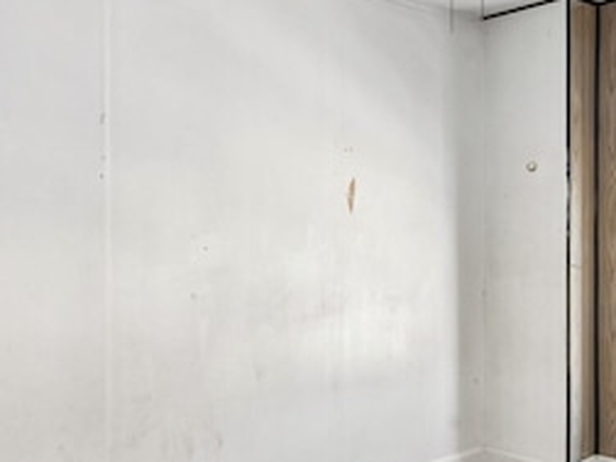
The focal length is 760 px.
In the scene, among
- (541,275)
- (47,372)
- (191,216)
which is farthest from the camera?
(541,275)

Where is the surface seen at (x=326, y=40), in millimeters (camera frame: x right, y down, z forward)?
(65, -875, 3569)

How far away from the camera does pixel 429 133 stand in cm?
414

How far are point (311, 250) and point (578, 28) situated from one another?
1896 millimetres

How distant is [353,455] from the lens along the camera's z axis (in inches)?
143

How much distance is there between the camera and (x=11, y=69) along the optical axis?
7.81 ft

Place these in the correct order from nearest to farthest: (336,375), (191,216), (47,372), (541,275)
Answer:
(47,372) < (191,216) < (336,375) < (541,275)

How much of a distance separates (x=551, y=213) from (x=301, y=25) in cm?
167

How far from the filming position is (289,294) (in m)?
3.36

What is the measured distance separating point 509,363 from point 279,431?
5.19ft

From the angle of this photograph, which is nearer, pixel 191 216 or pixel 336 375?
pixel 191 216

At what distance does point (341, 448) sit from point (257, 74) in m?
1.74

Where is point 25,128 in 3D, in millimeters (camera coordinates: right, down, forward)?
(-944, -345, 2420)

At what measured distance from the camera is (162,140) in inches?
113

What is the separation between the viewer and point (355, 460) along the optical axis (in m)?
3.66

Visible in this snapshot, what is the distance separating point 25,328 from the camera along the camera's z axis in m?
2.42

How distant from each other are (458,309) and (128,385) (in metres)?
2.16

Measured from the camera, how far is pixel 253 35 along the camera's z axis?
3219 mm

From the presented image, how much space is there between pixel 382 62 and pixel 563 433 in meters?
2.07

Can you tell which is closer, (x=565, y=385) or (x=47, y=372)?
(x=47, y=372)

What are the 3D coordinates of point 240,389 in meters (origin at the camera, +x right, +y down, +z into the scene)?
(-0.29, 0.66, 3.14)

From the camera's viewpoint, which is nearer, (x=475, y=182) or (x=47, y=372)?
(x=47, y=372)

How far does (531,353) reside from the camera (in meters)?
4.26
